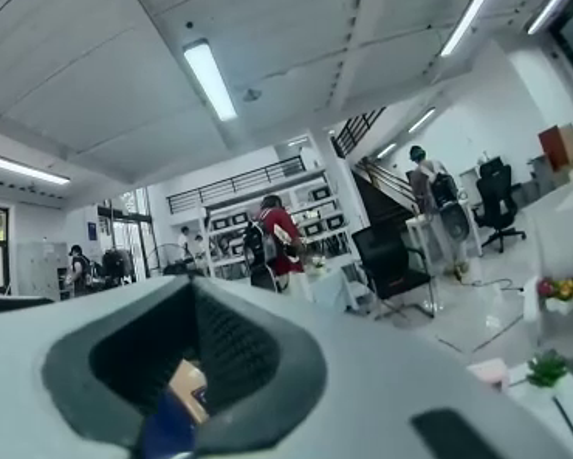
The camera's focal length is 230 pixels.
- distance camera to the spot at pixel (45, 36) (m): 0.65
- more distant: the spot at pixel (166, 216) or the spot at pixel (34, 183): spot at pixel (166, 216)
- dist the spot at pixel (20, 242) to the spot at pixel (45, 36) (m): 3.69
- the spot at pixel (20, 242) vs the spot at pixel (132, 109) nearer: spot at pixel (132, 109)
